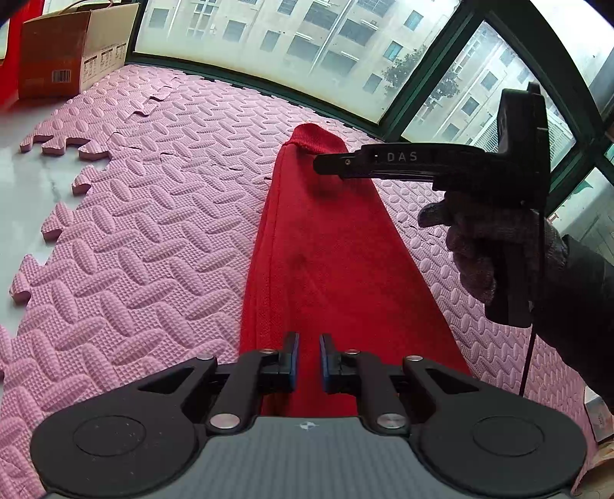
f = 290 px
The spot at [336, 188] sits 24.9 cm from the camera.
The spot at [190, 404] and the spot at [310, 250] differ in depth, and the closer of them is the spot at [190, 404].
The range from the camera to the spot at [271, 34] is 39.8 cm.
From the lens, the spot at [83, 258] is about 14.7 cm away.
